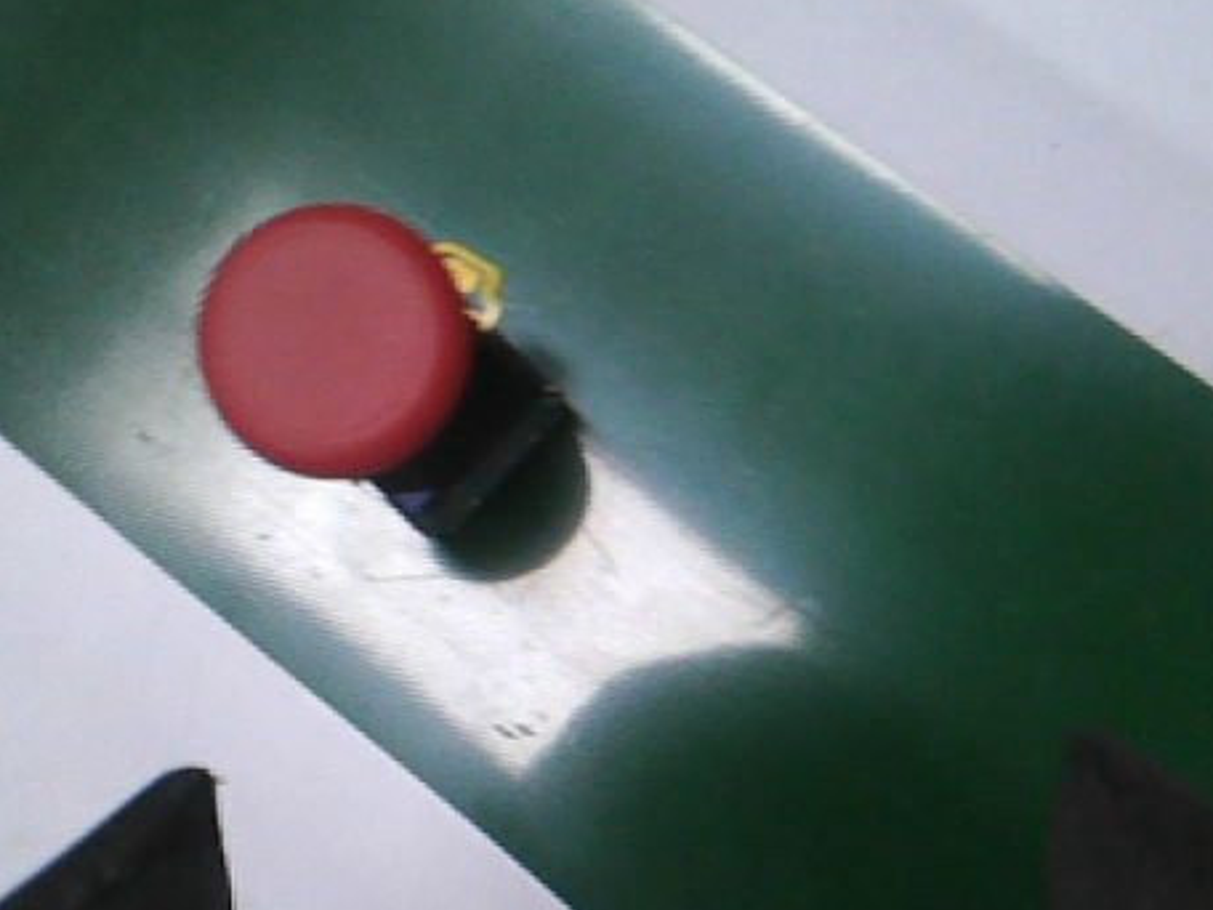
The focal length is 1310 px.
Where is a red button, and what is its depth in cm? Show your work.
Position in the image: (336, 333)
Endpoints: (200, 340), (472, 340)
Size in the image = 472 - 200 = 272 px
Real size ~ 3.4 cm
Distance = focal length * real size / size in the image = 1310 * 3.4 / 272 = 16.4 cm
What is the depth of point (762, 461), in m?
0.25
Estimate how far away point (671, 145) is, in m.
0.26
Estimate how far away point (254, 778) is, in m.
0.32
